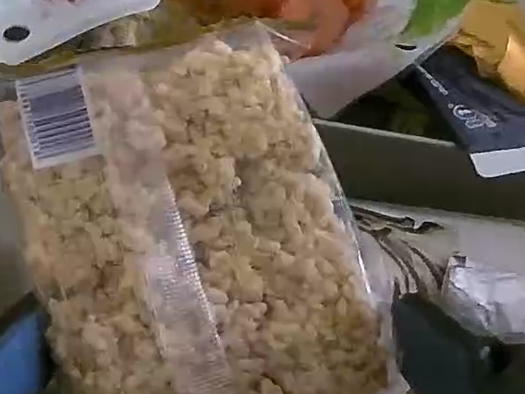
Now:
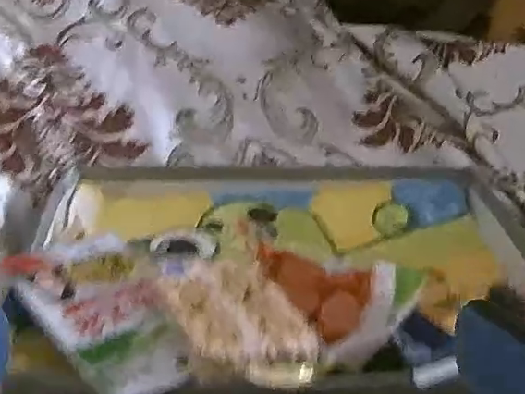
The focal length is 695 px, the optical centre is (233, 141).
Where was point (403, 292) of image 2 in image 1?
[418, 1]
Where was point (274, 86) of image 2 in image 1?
out of view
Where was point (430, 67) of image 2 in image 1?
out of view
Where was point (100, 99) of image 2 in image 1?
out of view
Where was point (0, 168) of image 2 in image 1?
out of view
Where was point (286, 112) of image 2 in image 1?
out of view
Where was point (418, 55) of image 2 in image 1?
out of view
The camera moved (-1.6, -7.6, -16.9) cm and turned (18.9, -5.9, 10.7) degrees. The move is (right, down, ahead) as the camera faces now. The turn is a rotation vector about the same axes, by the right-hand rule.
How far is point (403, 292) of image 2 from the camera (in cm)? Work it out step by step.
Same point in image 1: (418, 1)
Lens distortion: too large to triangulate
Depth by eye ≈ 40.1 cm
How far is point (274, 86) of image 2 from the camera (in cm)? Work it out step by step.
Same point in image 1: out of view, so can't triangulate
Depth by eye ≈ 72.1 cm
